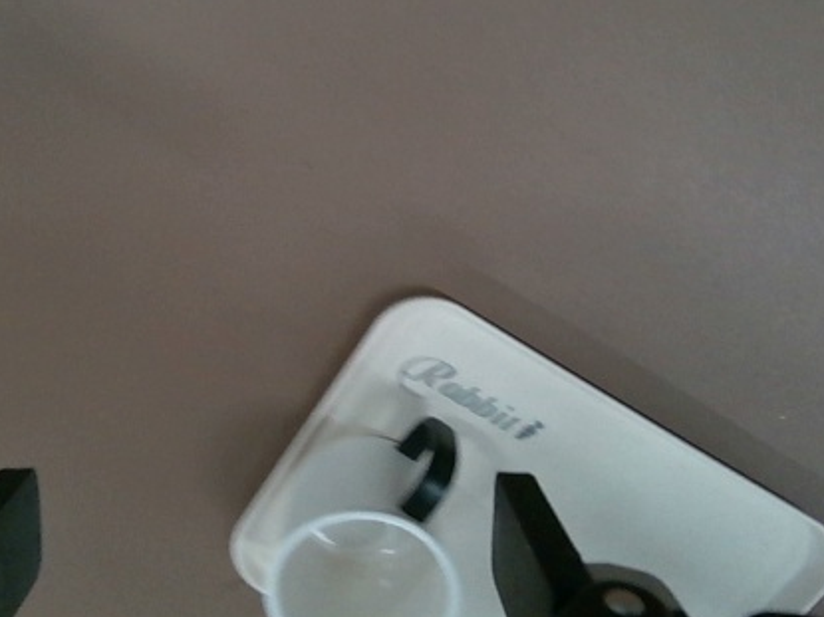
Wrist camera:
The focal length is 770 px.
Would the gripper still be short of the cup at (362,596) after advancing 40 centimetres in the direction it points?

No.

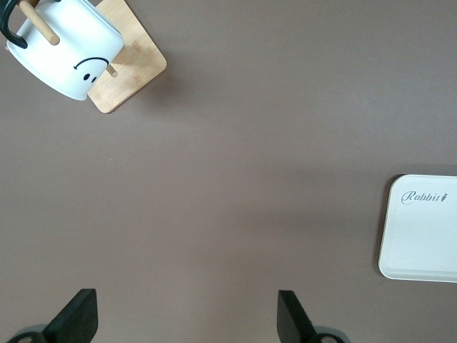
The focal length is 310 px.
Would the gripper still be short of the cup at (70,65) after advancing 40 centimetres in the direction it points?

No.

